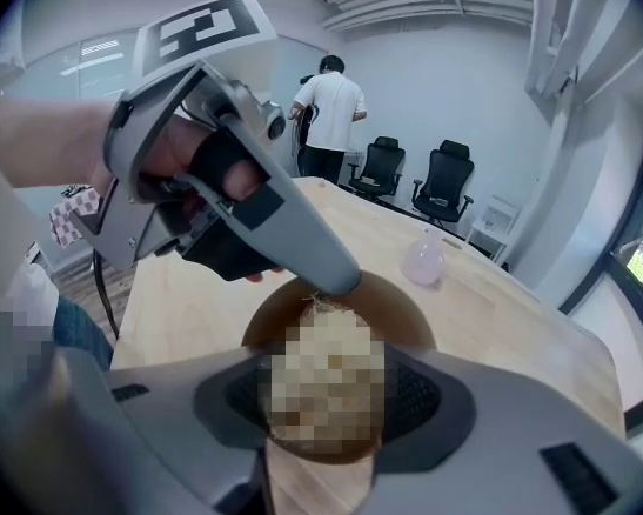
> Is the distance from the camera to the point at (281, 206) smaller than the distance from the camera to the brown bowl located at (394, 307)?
Yes
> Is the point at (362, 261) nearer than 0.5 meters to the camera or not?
Yes
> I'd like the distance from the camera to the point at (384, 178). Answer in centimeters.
It's 207.3 centimeters away.
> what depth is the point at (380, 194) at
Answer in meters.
It's roughly 1.989 meters from the lens.
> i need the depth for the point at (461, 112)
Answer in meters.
The camera is 1.298 meters from the point at (461, 112).
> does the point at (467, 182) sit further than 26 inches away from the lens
Yes
